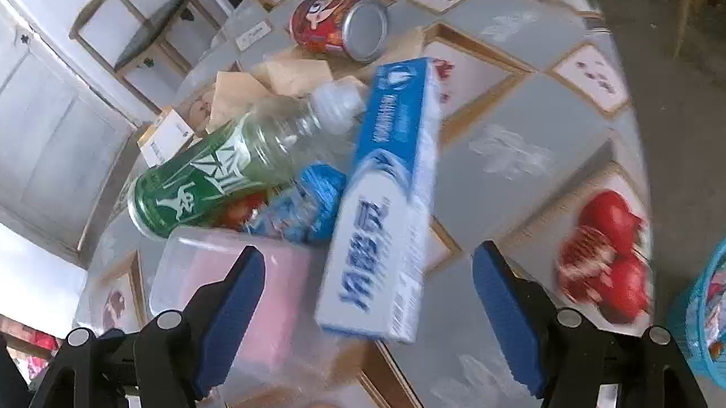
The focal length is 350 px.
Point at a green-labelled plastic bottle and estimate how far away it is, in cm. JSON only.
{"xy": [284, 135], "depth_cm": 24.8}
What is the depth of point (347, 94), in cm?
25.5
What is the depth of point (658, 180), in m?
0.548
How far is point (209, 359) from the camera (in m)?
0.065
